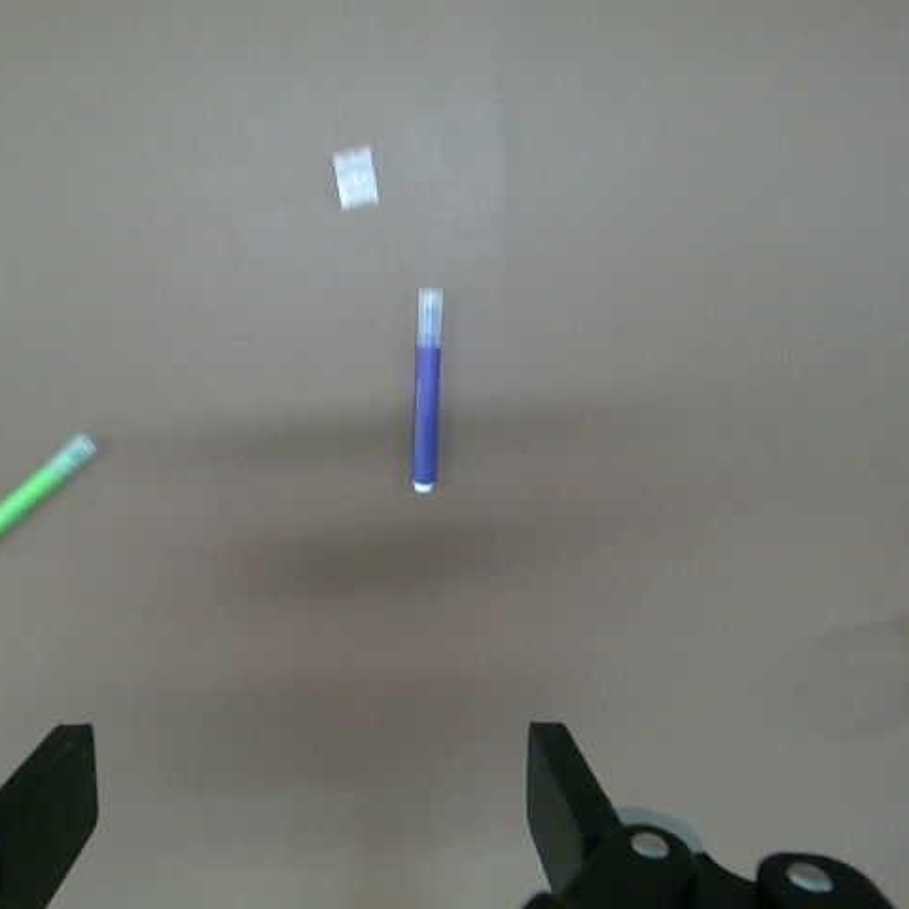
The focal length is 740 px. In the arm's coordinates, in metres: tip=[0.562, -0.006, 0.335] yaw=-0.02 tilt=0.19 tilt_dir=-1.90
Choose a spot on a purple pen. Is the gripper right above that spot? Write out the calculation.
Purple pen: pixel (427, 391)
Going straight down, the gripper lands at: (372, 422)
Offset right in the picture: about 0.036 m
Offset up in the picture: about 0.022 m
Picture right, in the arm's axes = (cos(yaw), sin(yaw)) = (cos(-0.02), sin(-0.02)) = (1.000, -0.020)
Picture up, in the arm's axes = (-sin(yaw), cos(yaw)) = (0.020, 1.000)
Move = offset right * picture right + offset up * picture up = 0.036 * (1.000, -0.020) + 0.022 * (0.020, 1.000) = (0.036, 0.021) m
New position = tip + move = (0.562, -0.006) + (0.036, 0.021) = (0.598, 0.015) m
Distance to move = sqrt(0.036^2 + 0.021^2) = 0.042 m
Lined up (within 0.02 m)? 0.042 >= 0.02, so no
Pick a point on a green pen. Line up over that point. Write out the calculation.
Green pen: pixel (25, 499)
Going straight down, the gripper lands at: (372, 422)
Offset right in the picture: about -0.243 m
Offset up in the picture: about -0.049 m
Picture right, in the arm's axes = (cos(yaw), sin(yaw)) = (cos(-0.02), sin(-0.02)) = (1.000, -0.020)
Picture up, in the arm's axes = (-sin(yaw), cos(yaw)) = (0.020, 1.000)
Move = offset right * picture right + offset up * picture up = -0.243 * (1.000, -0.020) + (-0.049) * (0.020, 1.000) = (-0.244, -0.044) m
New position = tip + move = (0.562, -0.006) + (-0.244, -0.044) = (0.318, -0.050) m
Distance to move = sqrt((-0.244)^2 + (-0.044)^2) = 0.248 m
Lined up before the move (within 0.02 m)? 0.248 >= 0.02, so no
